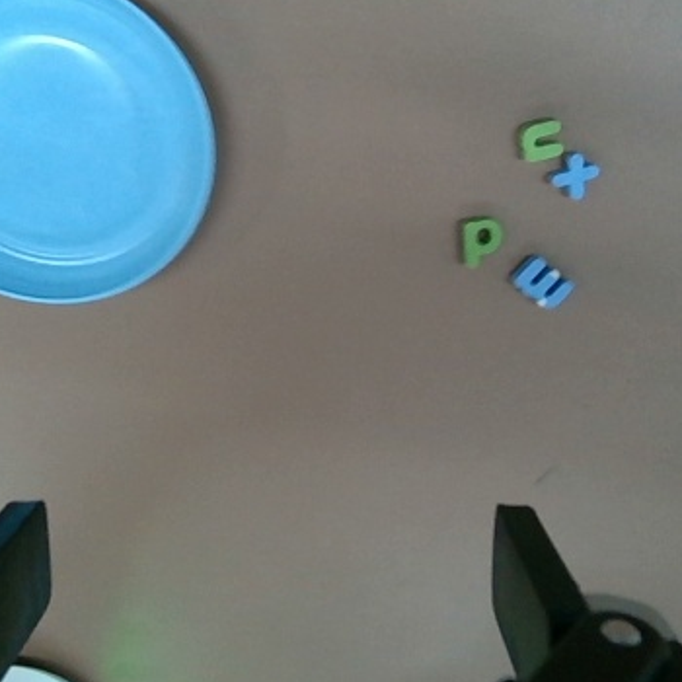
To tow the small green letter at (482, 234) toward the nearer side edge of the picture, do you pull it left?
No
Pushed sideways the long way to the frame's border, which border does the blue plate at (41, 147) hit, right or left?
Right
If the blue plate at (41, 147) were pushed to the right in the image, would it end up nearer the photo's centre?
Yes
